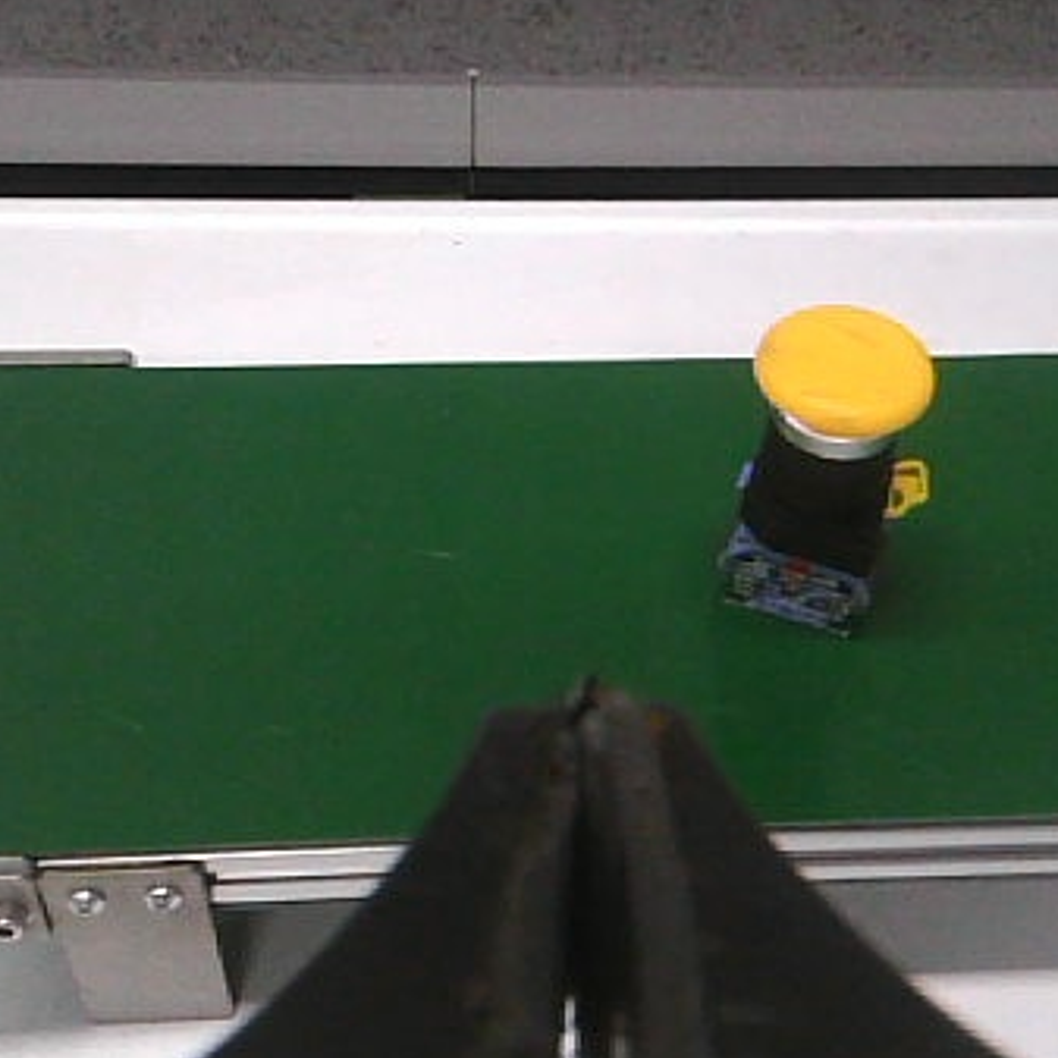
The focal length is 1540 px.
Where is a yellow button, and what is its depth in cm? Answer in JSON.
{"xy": [842, 368], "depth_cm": 33.2}
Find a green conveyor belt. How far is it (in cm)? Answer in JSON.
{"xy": [89, 610], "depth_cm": 36.3}
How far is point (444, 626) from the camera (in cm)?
36.4
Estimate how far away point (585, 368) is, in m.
0.428
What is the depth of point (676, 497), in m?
0.395
